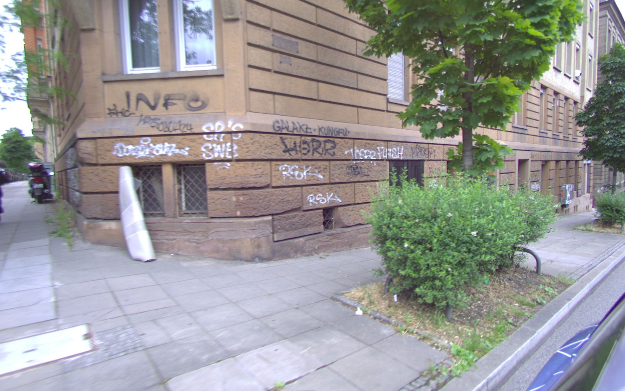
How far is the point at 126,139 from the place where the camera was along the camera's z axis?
5.32 m

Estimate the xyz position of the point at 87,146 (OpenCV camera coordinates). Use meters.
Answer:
(-3.68, -0.73, 5.39)

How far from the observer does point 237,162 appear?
518 centimetres

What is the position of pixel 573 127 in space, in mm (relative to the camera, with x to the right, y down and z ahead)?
(15502, -3615, 18912)

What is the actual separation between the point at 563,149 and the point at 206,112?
19.2 m

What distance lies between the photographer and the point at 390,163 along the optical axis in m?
7.61

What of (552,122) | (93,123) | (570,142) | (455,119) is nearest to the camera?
(455,119)

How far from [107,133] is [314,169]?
355 centimetres

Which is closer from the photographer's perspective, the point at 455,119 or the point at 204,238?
the point at 455,119

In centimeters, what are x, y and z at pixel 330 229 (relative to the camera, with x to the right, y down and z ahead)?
(45, 73, 645)

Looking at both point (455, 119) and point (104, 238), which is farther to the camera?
point (104, 238)

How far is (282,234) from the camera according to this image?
5567mm

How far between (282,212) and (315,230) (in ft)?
2.73

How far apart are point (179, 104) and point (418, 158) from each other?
584cm

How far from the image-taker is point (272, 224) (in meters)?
5.44

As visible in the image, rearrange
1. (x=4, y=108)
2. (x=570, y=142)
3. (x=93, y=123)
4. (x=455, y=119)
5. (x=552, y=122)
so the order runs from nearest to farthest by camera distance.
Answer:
(x=455, y=119), (x=93, y=123), (x=4, y=108), (x=552, y=122), (x=570, y=142)

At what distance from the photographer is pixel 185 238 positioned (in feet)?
17.5

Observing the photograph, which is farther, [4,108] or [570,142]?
[570,142]

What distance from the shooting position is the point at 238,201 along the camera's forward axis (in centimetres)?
523

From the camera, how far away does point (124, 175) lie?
5.24 meters

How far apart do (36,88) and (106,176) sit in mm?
1999

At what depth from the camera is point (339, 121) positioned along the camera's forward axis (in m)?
6.52

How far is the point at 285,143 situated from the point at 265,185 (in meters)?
0.77
